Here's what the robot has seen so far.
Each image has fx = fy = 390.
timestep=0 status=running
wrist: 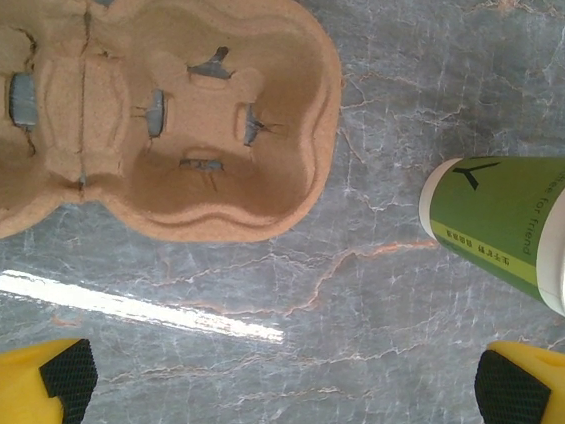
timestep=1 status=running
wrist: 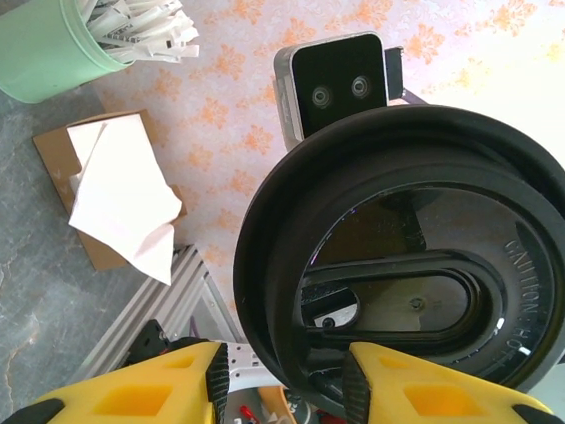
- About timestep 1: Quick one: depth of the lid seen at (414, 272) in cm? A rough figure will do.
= 10
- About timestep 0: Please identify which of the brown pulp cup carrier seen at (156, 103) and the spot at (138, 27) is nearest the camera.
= spot at (138, 27)
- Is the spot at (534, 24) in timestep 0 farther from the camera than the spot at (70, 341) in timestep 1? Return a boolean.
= false
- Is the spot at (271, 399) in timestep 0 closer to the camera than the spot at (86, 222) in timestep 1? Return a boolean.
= true
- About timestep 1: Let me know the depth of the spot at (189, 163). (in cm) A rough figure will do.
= 76
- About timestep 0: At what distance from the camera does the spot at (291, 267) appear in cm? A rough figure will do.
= 24
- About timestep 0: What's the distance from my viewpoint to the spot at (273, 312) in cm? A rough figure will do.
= 25
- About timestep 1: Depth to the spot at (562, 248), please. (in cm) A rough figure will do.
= 9
